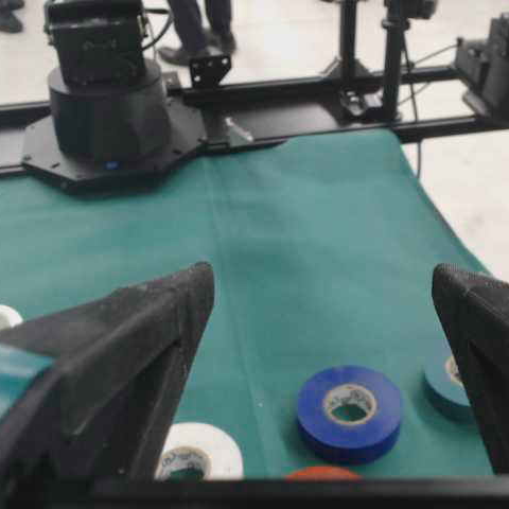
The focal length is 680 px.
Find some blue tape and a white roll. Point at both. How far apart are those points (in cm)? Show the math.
Blue tape: at (356, 439), depth ≈ 44.9 cm
White roll: at (196, 445), depth ≈ 44.1 cm
Gap across the image ≈ 10.5 cm
Depth gap = 44.9 - 44.1 = 0.8 cm
Distance = sqrt(gap across the image^2 + depth gap^2) = sqrt(10.5^2 + 0.8^2) = 10.5 cm
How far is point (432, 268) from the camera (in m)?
0.633
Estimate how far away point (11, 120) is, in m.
0.857
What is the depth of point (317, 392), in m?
0.483
